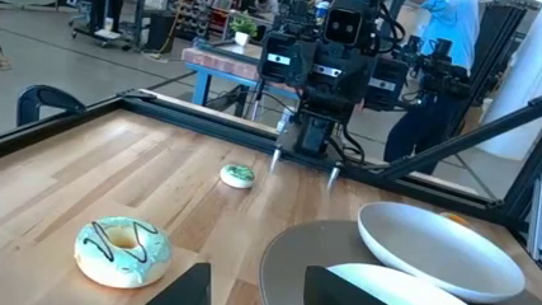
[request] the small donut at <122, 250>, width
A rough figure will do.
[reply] about 8 cm
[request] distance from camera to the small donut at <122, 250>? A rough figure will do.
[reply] about 35 cm
